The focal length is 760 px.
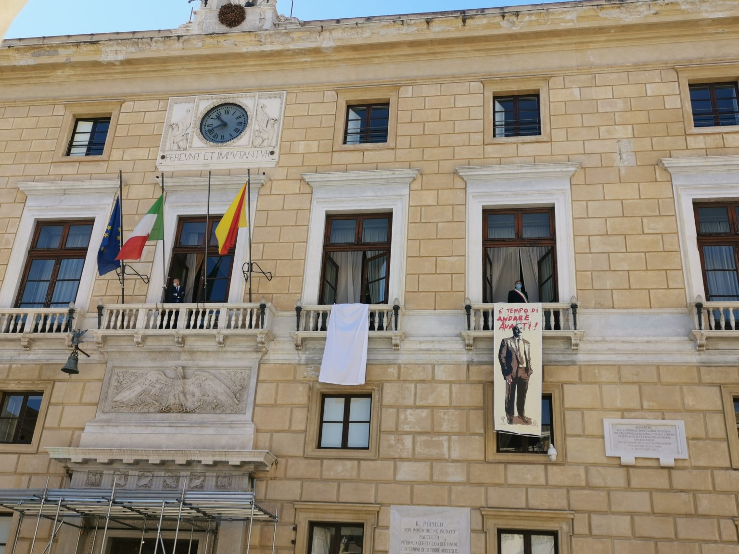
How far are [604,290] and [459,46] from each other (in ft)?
22.7

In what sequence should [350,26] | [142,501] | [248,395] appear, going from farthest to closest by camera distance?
[350,26] → [248,395] → [142,501]

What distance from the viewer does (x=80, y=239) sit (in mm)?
18016

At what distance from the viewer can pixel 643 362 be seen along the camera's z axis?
1453cm

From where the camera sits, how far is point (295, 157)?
1786 cm

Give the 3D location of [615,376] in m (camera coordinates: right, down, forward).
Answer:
(4.67, 1.89, 14.52)

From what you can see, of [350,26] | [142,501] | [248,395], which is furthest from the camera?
[350,26]

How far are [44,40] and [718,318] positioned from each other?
1737 cm

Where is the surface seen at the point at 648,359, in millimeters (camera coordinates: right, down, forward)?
(5315, 1570, 14539)

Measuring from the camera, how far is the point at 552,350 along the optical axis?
14.8 m

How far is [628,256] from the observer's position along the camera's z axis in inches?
609

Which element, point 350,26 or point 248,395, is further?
point 350,26

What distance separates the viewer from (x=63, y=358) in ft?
53.7

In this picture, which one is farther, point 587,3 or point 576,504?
point 587,3

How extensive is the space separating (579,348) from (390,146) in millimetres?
6284

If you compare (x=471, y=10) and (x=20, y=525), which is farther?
(x=471, y=10)

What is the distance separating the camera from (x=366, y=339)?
15.2 metres

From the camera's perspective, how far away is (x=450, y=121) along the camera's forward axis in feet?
57.7

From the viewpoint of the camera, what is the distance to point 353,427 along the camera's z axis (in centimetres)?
1511

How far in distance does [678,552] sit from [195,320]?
34.4ft

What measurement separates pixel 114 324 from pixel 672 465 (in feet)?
37.9

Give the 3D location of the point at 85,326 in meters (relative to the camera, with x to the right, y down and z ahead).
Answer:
(-6.18, 1.09, 16.66)

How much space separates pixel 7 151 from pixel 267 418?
400 inches
